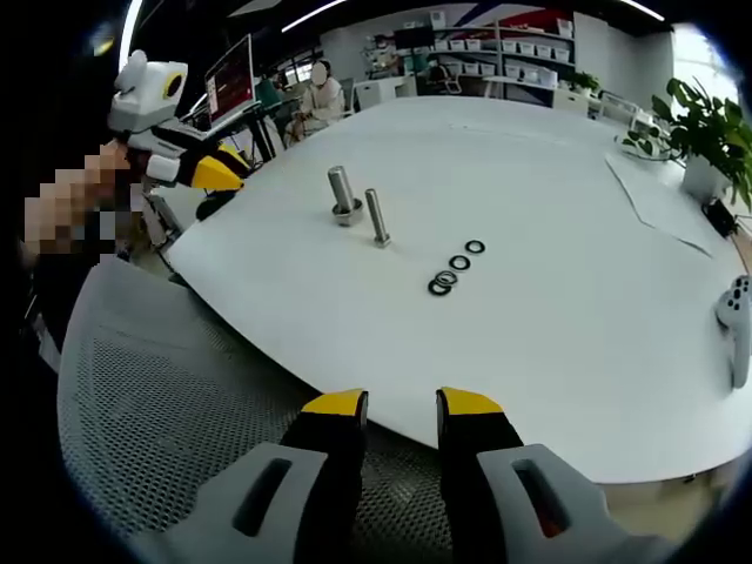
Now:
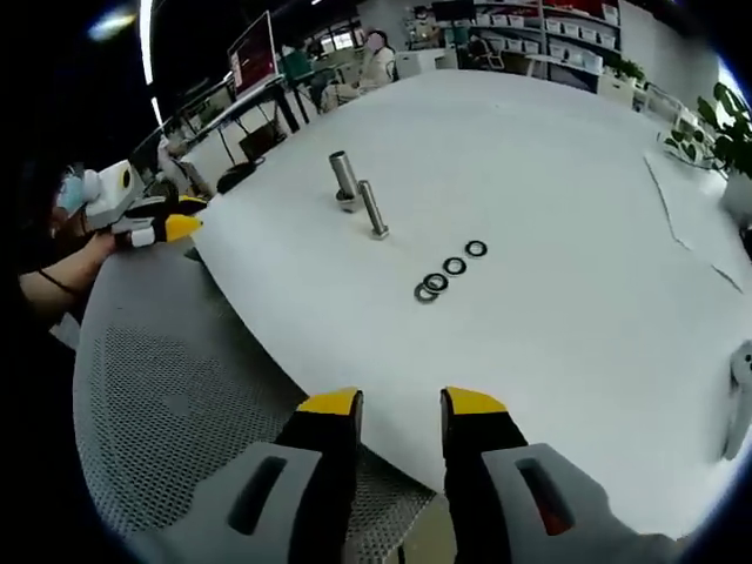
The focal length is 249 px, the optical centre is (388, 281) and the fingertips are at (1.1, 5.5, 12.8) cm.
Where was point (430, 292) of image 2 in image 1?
[443, 286]
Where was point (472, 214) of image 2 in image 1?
[466, 219]
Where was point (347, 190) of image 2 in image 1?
[343, 205]
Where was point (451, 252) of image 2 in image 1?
[454, 251]
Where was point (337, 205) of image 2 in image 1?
[333, 219]
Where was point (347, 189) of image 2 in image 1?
[343, 203]
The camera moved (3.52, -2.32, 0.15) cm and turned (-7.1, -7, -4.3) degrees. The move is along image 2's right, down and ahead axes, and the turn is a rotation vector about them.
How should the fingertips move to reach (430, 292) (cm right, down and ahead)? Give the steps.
Same point in image 1: (443, 286)
Lens distortion: small
Without the rotation = (443, 286) rotated by (7.1, 7, 4.3) degrees = (477, 260)
Parallax in x = 477 - 430 = 47 px
Pixels from centre = 477 - 388 = 89 px
Depth = (focal length * move right - pixels from centre * move ahead) / parallax = (249 * 3.52 - 89 * 0.15) / 47 = (876.48 - 13.35) / 47 = 863.13 / 47 = 18.4 cm
Right of the camera = (x - centre x) * depth / focal length = (430 - 388) * 18.4 / 249 = 3.1 cm
Down from the camera = (y - centre y) * depth / focal length = (292 - 281) * 18.4 / 249 = 0.8 cm
Offset = (right, down, depth) - fingertips = (3.1, 0.8, 18.4) - (1.1, 5.5, 12.8) = (2.0, -4.7, 5.6) cm
Would closing now pinch that exact spot? no
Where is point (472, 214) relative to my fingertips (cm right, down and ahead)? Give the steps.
Same point in image 1: (466, 219)
Lens distortion: small
Without the rotation = (466, 219) rotated by (7.1, 7, 4.3) degrees = (511, 189)
Parallax in x = 511 - 472 = 39 px
Pixels from centre = 511 - 388 = 123 px
Depth = (focal length * move right - pixels from centre * move ahead) / parallax = (249 * 3.52 - 123 * 0.15) / 39 = (876.48 - 18.45) / 39 = 858.03 / 39 = 22.0 cm
Right of the camera ≈ 8.0 cm
Down from the camera ≈ -6.4 cm
Offset = (right, down, depth) - fingertips = (8.0, -6.4, 22.0) - (1.1, 5.5, 12.8) = (6.9, -11.9, 9.2) cm
Would closing now pinch that exact spot? no
